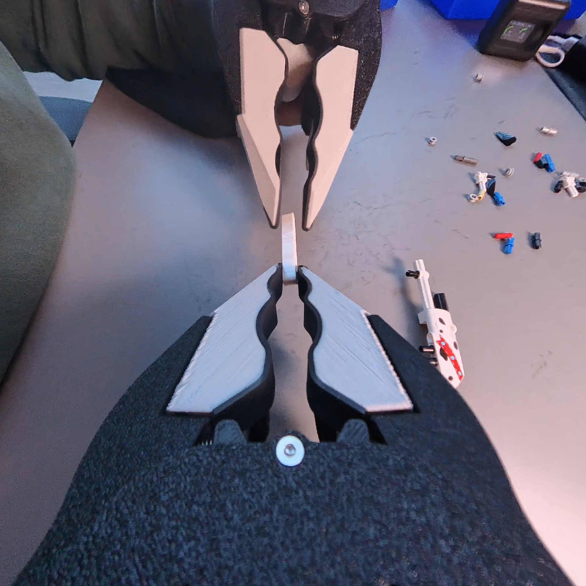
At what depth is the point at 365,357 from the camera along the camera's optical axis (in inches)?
3.09

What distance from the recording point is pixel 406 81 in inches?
12.45

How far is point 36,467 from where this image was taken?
134 millimetres

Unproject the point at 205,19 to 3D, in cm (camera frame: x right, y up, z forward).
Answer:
(-7.3, 22.8, 20.5)

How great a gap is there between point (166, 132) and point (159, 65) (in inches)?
2.94

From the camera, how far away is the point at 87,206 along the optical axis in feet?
0.672

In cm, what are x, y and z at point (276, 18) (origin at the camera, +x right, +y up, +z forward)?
(-0.9, 14.9, 13.4)

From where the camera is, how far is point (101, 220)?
0.658 ft

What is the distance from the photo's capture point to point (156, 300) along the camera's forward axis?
0.581 ft

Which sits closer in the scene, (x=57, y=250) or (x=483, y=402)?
(x=483, y=402)

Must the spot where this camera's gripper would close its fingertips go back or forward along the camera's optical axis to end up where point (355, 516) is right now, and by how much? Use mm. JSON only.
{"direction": "back", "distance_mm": 110}

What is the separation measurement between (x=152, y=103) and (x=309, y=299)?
28.5 centimetres

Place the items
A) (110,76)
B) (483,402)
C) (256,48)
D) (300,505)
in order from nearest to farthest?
1. (300,505)
2. (256,48)
3. (483,402)
4. (110,76)

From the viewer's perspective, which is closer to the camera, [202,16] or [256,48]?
[256,48]

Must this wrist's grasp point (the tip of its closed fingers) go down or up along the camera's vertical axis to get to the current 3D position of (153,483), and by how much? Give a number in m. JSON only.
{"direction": "down", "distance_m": 0.051}

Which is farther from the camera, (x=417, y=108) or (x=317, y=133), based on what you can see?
(x=417, y=108)

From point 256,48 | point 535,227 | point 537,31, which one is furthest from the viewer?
point 537,31

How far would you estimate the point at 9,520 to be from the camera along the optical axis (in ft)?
0.409

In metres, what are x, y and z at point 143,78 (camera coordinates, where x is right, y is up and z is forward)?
(-0.154, 0.222, 0.254)

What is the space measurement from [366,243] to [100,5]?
0.315 m

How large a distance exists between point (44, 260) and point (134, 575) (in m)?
0.216

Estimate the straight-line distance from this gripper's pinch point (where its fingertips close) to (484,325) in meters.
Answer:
0.155

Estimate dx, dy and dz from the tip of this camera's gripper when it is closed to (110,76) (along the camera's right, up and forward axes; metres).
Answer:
(-0.198, 0.219, 0.113)

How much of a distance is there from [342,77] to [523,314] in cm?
21.4

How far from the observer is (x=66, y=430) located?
5.59 inches

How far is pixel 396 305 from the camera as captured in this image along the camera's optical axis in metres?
0.189
